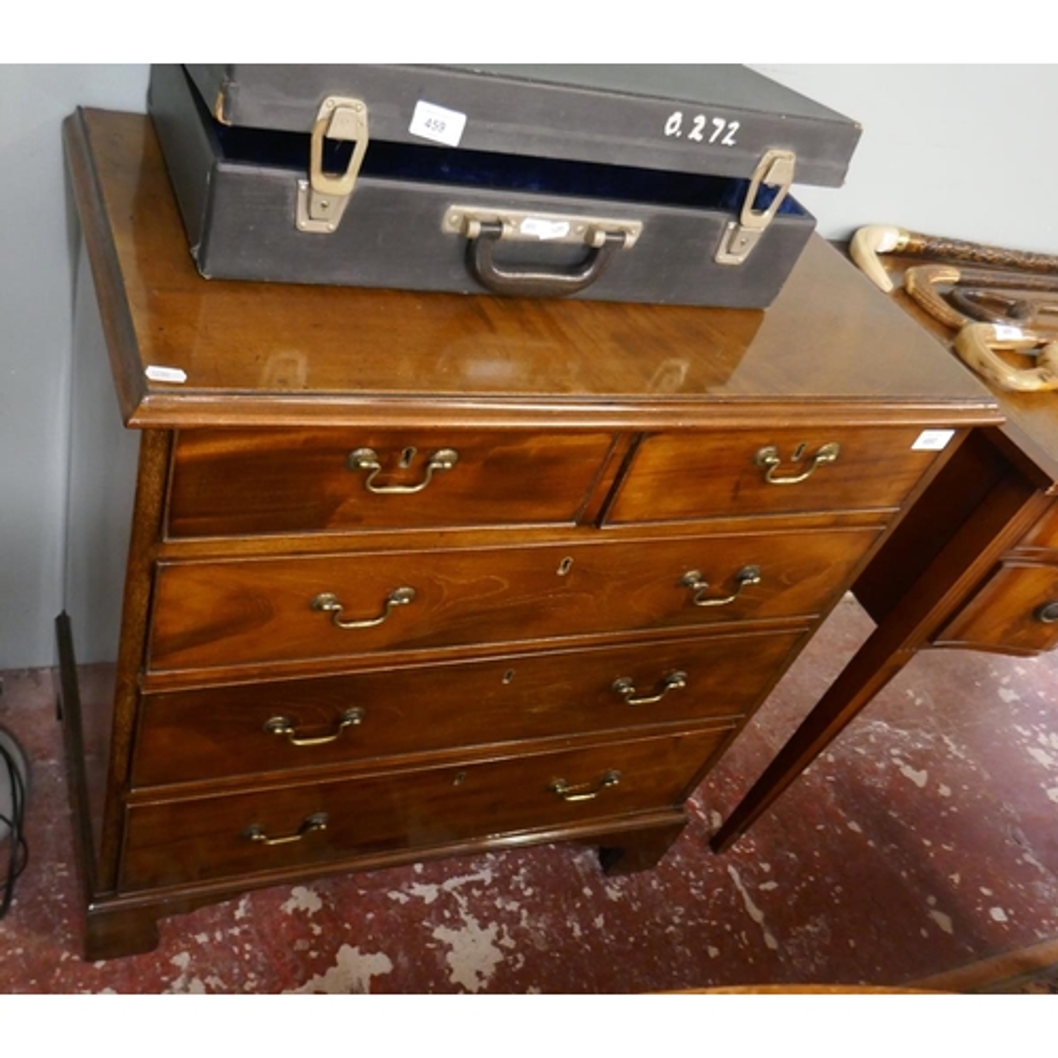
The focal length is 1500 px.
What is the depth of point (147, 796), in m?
1.40
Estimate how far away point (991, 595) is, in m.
1.58
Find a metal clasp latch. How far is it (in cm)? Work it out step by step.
Position in the image: (333, 185)
Opposite edges: (314, 231), (350, 100)
Apparent span = sqrt((350 - 314)^2 + (231 - 100)^2) = 136 px
Physical span ≈ 10.3 cm
Depth = focal length * physical span / apparent span = 1500 * 10.3 / 136 = 113.6 cm
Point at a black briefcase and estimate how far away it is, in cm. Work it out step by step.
Position in the image: (498, 174)
Opposite edges: (168, 161), (841, 180)
Apparent span = sqrt((841 - 168)^2 + (180 - 161)^2) = 673 px
Physical span ≈ 54.0 cm
Depth = focal length * physical span / apparent span = 1500 * 54.0 / 673 = 120.4 cm
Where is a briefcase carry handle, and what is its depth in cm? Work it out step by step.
Position in the image: (536, 274)
Opposite edges: (466, 263), (608, 265)
Apparent span = sqrt((608 - 466)^2 + (265 - 263)^2) = 142 px
Physical span ≈ 11.7 cm
Depth = focal length * physical span / apparent span = 1500 * 11.7 / 142 = 123.6 cm
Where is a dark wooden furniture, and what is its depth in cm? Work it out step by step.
Position in the image: (439, 549)
Opposite edges: (58, 625), (997, 415)
Apparent span = sqrt((997 - 58)^2 + (625 - 415)^2) = 962 px
Physical span ≈ 85.0 cm
Depth = focal length * physical span / apparent span = 1500 * 85.0 / 962 = 132.5 cm
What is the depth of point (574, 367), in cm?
121.4
